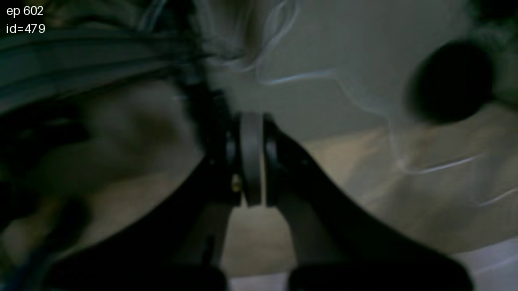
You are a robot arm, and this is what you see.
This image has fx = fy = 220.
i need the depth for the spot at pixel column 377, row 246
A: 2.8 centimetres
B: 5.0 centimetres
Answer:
B
